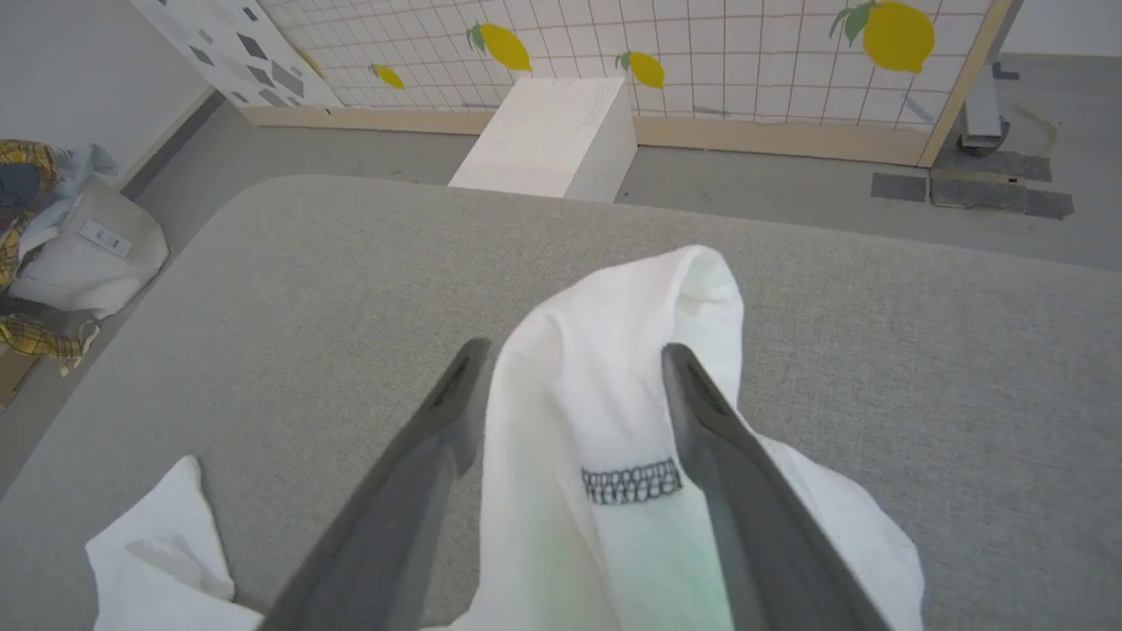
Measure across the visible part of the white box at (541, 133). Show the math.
Real size ≈ 27.9 cm
Edges: (486, 128), (636, 142)
Apparent size = √((636 − 486)² + (142 − 128)²) = 151 px
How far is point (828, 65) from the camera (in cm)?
57.6
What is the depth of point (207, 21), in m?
1.015
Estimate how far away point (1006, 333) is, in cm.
18.8
